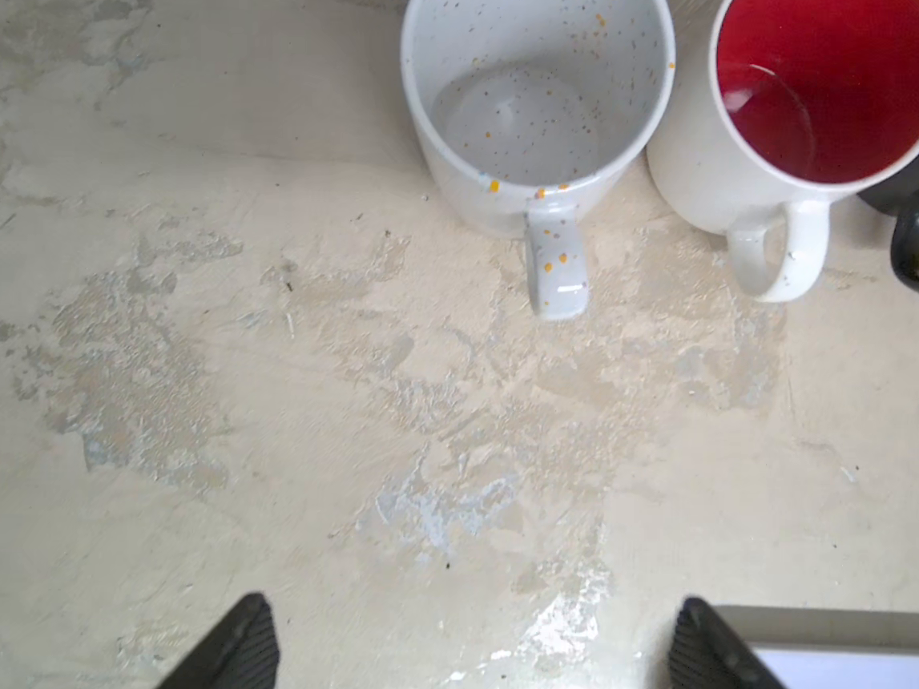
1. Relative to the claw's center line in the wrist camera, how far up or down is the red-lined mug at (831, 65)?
up by 3 inches
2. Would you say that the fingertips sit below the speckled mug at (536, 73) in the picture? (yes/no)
yes
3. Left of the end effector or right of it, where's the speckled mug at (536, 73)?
right
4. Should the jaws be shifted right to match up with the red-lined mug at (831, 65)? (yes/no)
yes
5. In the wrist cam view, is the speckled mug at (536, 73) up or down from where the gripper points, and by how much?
up by 3 inches
